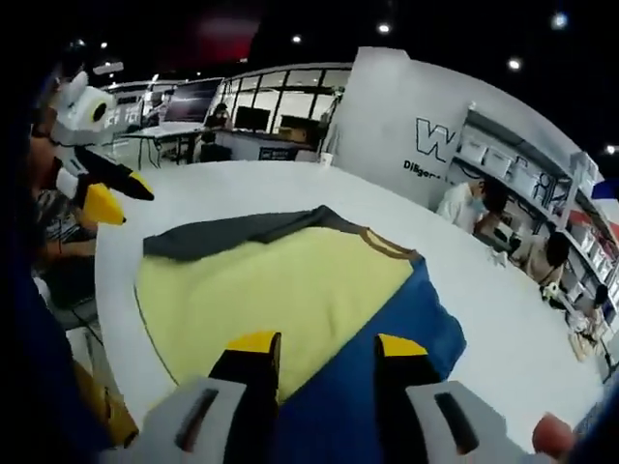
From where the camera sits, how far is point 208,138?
2580 mm

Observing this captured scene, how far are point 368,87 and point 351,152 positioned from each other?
40.41 inches

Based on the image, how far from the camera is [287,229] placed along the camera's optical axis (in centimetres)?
36.0

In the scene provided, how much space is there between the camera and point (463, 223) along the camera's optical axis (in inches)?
46.77

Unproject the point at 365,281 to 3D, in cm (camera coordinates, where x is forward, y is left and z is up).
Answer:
(29.9, -6.5, -6.0)

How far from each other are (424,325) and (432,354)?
0.049m

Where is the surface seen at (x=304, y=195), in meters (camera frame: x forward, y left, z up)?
(0.577, 0.051, 0.133)

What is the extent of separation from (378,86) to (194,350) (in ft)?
10.204

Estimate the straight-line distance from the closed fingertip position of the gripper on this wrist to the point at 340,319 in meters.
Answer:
0.104

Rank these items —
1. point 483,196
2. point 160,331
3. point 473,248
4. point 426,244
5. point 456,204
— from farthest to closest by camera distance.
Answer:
point 456,204 > point 483,196 > point 473,248 > point 426,244 > point 160,331

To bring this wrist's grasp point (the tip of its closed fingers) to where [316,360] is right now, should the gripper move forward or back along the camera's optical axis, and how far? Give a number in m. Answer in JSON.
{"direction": "forward", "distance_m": 0.042}

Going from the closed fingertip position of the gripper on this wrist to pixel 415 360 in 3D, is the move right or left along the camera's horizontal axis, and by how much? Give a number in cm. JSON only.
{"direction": "right", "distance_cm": 2.9}

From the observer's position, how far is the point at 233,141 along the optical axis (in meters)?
2.279

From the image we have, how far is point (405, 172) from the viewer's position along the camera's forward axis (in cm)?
249.0

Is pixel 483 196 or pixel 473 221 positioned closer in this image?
pixel 483 196

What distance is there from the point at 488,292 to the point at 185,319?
0.620 m

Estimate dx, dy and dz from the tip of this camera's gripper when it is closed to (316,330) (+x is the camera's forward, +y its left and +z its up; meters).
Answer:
(0.076, 0.017, -0.039)

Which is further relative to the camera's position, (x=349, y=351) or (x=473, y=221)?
(x=473, y=221)

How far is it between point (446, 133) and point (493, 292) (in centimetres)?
249.5

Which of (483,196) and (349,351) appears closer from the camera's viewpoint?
(349,351)

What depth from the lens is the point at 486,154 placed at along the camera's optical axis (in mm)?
1435

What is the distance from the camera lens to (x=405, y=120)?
86.94 inches

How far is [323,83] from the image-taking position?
3.101 meters

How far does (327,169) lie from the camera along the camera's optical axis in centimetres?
108.0

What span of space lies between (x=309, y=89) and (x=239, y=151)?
232.9 cm

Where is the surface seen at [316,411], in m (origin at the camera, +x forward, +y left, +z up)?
(0.113, 0.004, -0.126)

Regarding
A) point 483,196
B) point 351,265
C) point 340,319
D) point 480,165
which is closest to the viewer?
point 340,319
